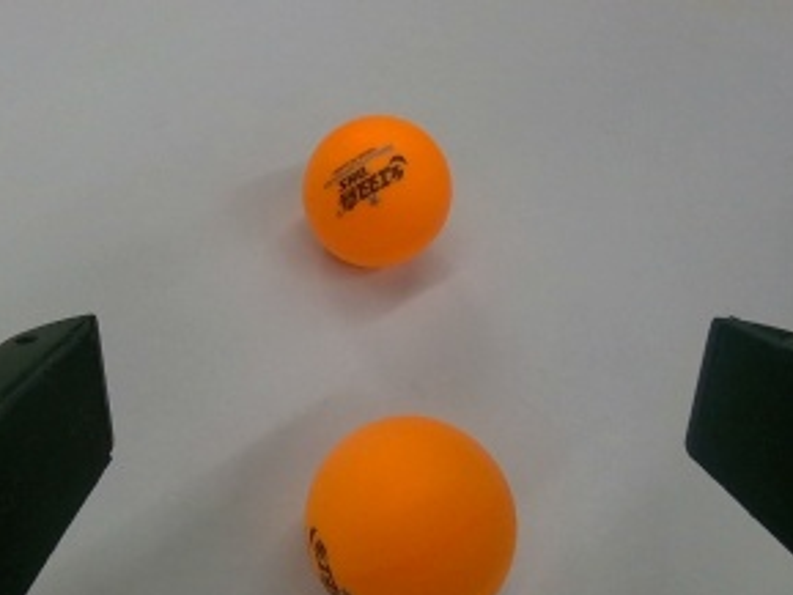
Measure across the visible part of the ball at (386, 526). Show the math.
Actual size ≈ 3.8 cm
Edges: (305, 526), (514, 526)
Size in pixels = 514 - 305 = 209 px
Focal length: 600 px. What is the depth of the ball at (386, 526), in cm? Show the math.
Distance = focal length * actual size / size in pixels = 600 * 3.8 / 209 = 10.9 cm
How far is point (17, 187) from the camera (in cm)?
17.1
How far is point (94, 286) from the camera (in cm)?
15.7
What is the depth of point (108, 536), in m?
0.125
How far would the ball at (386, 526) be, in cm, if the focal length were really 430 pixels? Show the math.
Distance = focal length * actual size / size in pixels = 430 * 3.8 / 209 = 7.8 cm
